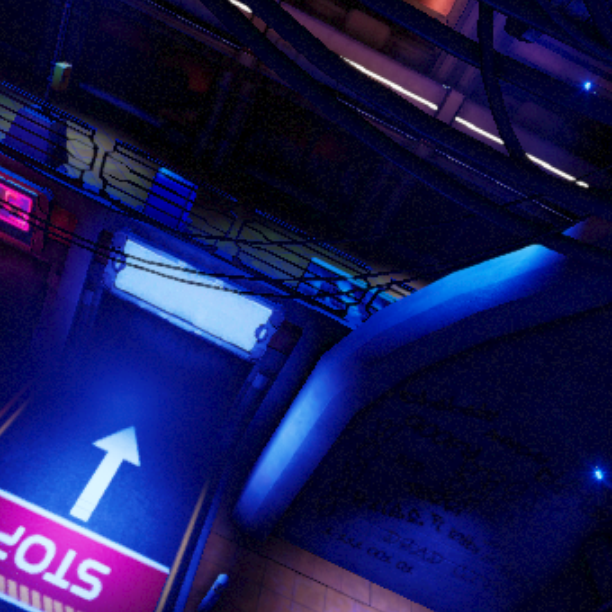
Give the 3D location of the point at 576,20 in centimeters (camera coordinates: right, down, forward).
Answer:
(218, -231, 505)

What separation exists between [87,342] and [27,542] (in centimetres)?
501

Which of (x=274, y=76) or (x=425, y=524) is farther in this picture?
(x=274, y=76)

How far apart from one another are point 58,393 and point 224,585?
6300 mm

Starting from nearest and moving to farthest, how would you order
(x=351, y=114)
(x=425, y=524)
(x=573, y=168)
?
(x=351, y=114), (x=425, y=524), (x=573, y=168)

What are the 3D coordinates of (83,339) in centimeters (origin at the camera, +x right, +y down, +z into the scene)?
(-543, 83, 1353)

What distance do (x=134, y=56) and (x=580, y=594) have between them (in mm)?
16904

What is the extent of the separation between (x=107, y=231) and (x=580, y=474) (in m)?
10.4

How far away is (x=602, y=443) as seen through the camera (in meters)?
10.5

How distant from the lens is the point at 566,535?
456 inches

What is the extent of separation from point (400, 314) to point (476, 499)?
4.21 m

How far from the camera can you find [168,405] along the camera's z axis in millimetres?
14501

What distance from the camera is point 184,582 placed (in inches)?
419

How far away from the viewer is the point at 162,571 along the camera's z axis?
1081 cm

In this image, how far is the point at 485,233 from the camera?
1741cm

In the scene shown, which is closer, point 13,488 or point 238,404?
point 13,488

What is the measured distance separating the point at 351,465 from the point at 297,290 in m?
3.74

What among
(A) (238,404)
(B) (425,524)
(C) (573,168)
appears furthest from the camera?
(C) (573,168)

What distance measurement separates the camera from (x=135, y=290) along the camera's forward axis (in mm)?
12025

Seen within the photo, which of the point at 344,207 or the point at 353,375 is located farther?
the point at 344,207

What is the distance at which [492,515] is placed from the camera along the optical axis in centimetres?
1158

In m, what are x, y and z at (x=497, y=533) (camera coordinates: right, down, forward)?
(3.81, 4.62, 11.77)

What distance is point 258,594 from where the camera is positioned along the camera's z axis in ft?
36.7
